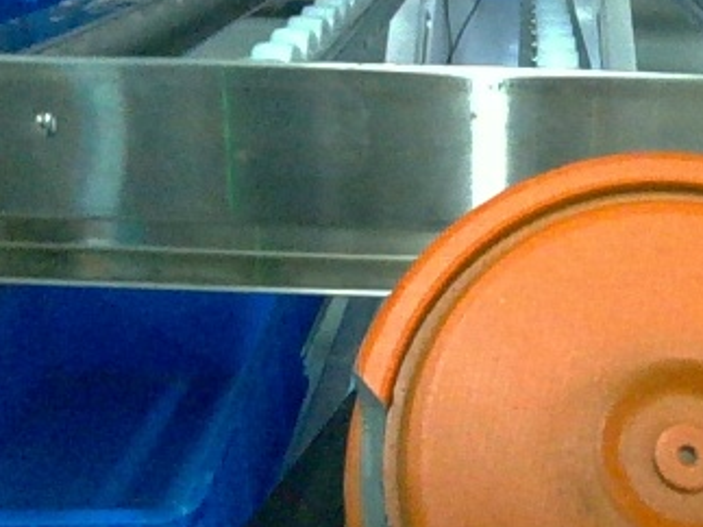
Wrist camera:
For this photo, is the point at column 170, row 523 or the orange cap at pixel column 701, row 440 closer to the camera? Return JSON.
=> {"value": "orange cap at pixel column 701, row 440"}
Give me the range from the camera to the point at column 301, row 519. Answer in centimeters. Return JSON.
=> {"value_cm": 7.2}
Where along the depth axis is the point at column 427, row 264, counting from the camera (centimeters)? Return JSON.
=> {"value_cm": 6.7}
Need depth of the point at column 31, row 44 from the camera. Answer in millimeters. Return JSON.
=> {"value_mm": 402}
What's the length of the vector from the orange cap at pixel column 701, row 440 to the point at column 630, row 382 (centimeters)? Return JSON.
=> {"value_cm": 0.7}
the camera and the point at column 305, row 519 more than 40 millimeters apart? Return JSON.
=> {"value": true}
